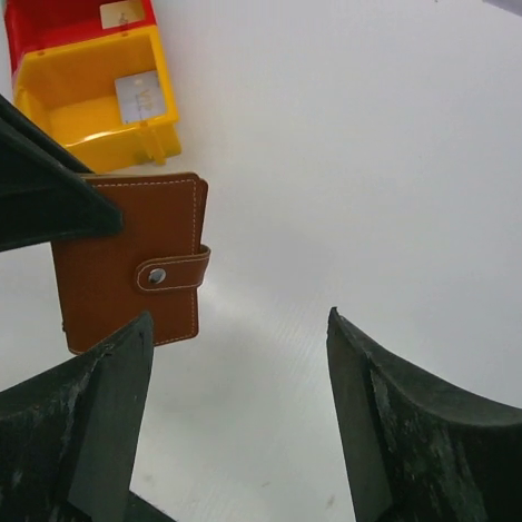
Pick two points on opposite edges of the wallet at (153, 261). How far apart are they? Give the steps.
Physical size ≈ 7.7 cm
Endpoints: (54, 265), (208, 259)
Size in the image = √((208 - 54)² + (265 - 259)²) = 154 px
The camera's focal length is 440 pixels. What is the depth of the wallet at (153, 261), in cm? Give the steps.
Depth = focal length · physical size / size in the image = 440 · 7.7 / 154 = 22.0 cm
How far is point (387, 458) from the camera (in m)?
0.083
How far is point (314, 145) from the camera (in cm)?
50.4
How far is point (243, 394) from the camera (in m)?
0.430
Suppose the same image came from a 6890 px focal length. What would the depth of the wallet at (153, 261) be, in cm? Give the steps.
Depth = focal length · physical size / size in the image = 6890 · 7.7 / 154 = 344.5 cm
